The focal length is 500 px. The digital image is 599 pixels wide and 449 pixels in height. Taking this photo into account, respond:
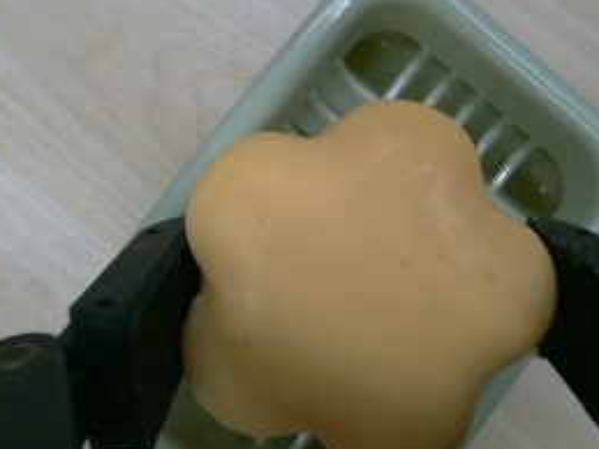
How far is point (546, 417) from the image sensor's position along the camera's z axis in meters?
0.143

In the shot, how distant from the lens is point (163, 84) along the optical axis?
0.136m

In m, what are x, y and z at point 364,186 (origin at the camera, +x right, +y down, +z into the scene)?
(0.010, -0.006, 0.076)

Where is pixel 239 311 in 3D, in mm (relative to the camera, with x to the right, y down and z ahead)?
(-9, 13, 75)

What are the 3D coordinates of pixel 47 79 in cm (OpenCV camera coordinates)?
(-6.7, -3.8, 13.4)

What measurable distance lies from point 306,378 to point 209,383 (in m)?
0.017

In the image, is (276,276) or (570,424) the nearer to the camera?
(276,276)

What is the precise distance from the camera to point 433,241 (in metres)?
0.074

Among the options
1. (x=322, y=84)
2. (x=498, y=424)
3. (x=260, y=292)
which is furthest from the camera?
(x=498, y=424)

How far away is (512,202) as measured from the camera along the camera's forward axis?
0.419 feet

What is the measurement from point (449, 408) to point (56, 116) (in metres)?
0.120

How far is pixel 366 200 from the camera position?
0.248ft

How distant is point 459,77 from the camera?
12.0 cm

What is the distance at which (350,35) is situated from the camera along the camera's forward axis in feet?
0.380

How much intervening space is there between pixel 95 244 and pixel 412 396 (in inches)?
3.82

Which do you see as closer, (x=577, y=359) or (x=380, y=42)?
(x=577, y=359)

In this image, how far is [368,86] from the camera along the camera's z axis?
126 mm

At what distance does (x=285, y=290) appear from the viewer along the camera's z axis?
0.074 meters

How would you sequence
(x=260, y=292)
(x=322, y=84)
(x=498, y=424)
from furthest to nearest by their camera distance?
(x=498, y=424) > (x=322, y=84) > (x=260, y=292)

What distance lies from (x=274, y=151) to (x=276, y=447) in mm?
80

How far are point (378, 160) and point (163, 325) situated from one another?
0.041 metres

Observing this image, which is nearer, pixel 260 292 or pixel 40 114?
pixel 260 292
